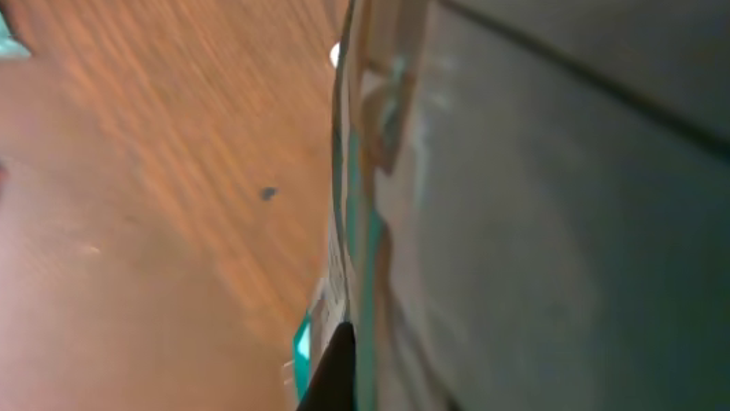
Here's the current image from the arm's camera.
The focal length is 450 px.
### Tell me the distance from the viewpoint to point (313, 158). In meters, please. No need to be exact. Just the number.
0.39

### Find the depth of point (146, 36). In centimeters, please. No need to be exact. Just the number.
33

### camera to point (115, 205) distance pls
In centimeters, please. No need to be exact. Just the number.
32

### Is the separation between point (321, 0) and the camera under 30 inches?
yes

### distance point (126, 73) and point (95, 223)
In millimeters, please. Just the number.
110

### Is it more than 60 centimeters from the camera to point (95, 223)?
no

